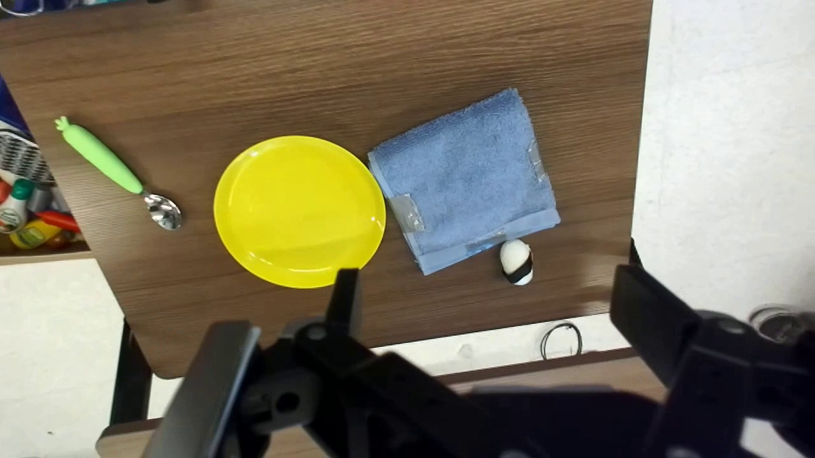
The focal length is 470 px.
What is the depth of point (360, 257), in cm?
54.5
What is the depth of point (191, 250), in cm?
53.3
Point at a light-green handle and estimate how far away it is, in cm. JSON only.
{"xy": [117, 172], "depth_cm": 47.1}
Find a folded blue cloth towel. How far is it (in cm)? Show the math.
Pixel: (468, 172)
Edges: (395, 215), (539, 155)
Span in pixels = sqrt((539 - 395)**2 + (215 - 155)**2) = 156 px
True span ~ 16.8 cm
Distance = focal length * true span / span in pixels = 470 * 16.8 / 156 = 50.6 cm
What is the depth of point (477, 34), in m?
0.459
